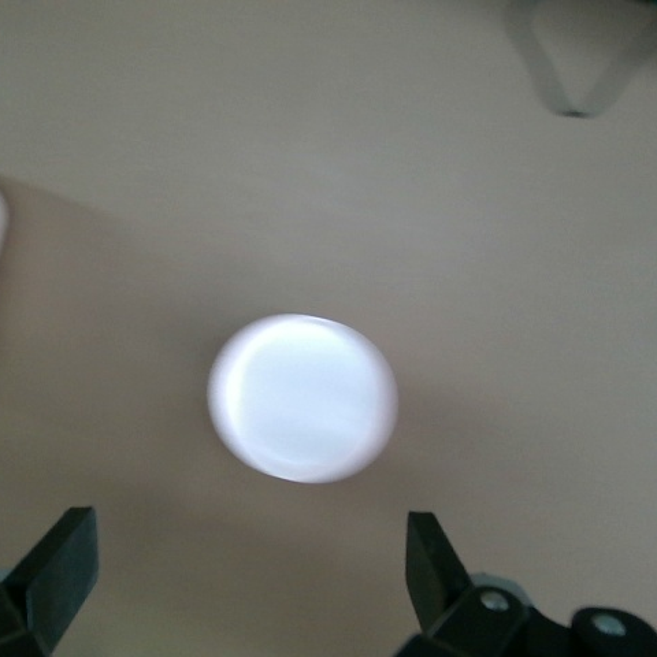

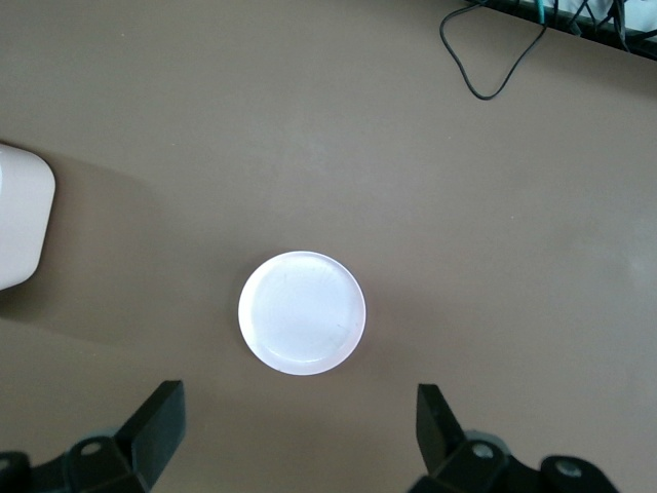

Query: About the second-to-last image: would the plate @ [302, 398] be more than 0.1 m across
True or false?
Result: true
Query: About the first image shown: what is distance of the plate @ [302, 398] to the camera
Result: 0.594 m from the camera.
